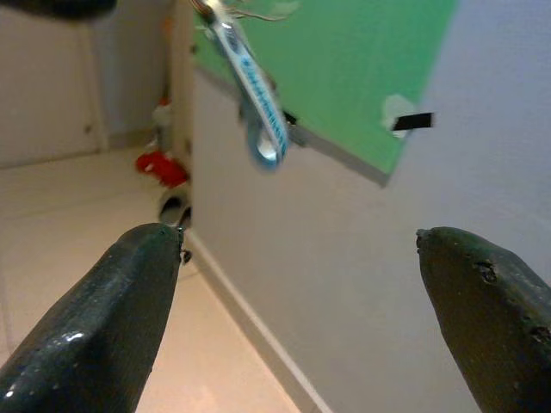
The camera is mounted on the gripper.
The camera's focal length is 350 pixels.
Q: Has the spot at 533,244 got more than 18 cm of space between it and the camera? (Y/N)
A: Y
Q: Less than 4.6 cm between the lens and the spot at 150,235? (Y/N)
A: N
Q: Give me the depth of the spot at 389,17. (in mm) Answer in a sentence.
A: From where the picture was taken, the spot at 389,17 is about 399 mm away.
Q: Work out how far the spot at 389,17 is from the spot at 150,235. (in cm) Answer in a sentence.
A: As the crow flies, the spot at 389,17 to the spot at 150,235 is 42.0 cm.
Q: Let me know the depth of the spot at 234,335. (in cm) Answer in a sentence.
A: In this image, the depth of the spot at 234,335 is roughly 93.4 cm.
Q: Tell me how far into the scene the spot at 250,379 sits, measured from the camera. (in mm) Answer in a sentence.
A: The spot at 250,379 has a depth from the camera of 854 mm.
